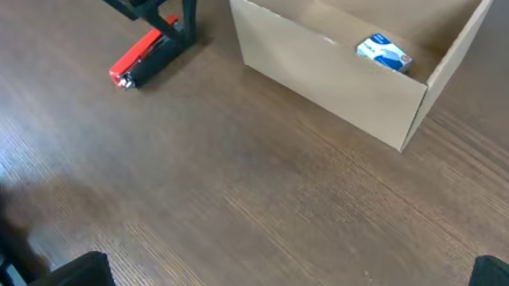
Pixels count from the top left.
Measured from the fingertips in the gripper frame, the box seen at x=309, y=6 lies 1.8 centimeters to the right, 2.2 centimeters up and 40.3 centimeters forward.
